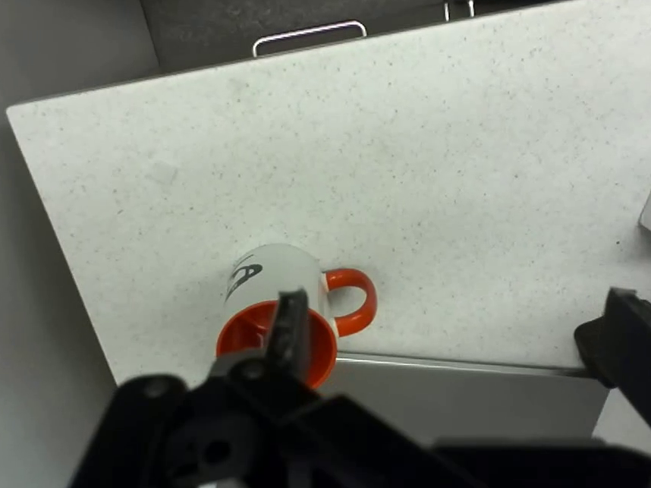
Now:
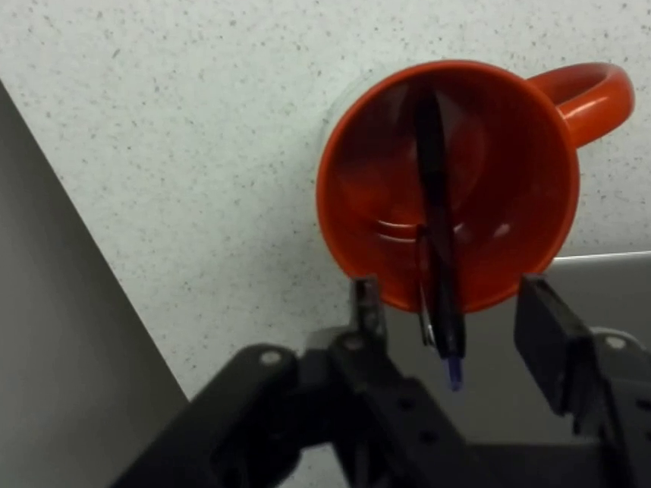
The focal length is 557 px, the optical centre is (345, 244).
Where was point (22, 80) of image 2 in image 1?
[60, 215]
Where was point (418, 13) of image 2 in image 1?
[295, 222]
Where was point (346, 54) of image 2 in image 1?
[252, 234]
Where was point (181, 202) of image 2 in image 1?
[142, 293]
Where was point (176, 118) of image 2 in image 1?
[148, 250]
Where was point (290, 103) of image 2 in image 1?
[216, 253]
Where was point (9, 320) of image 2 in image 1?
[16, 336]
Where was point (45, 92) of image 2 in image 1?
[72, 223]
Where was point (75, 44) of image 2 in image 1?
[97, 202]
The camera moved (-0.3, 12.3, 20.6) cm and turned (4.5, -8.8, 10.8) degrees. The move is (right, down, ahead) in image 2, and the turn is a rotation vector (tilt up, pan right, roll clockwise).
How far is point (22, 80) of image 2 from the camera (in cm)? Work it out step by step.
In image 1: (60, 215)
Lens distortion: small
Without the rotation = (60, 215) rotated by (-4.5, 8.8, -10.8) degrees = (163, 302)
Parallax in y = 302 - 80 = 222 px
Pixels from centre = 302 - 244 = 58 px
Depth = (focal length · move down - pixels from centre · move ahead) / parallax = (557 · 12.3 - 58 · 20.6) / 222 = (6851.1 - 1194.8) / 222 = 5656.3 / 222 = 25.5 cm
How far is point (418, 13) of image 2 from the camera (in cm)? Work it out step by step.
In image 1: (295, 222)
Lens distortion: small
Without the rotation = (295, 222) rotated by (-4.5, 8.8, -10.8) degrees = (381, 267)
Parallax in y = 267 - 13 = 254 px
Pixels from centre = 267 - 244 = 23 px
Depth = (focal length · move down - pixels from centre · move ahead) / parallax = (557 · 12.3 - 23 · 20.6) / 254 = (6851.1 - 473.8) / 254 = 6377.3 / 254 = 25.1 cm
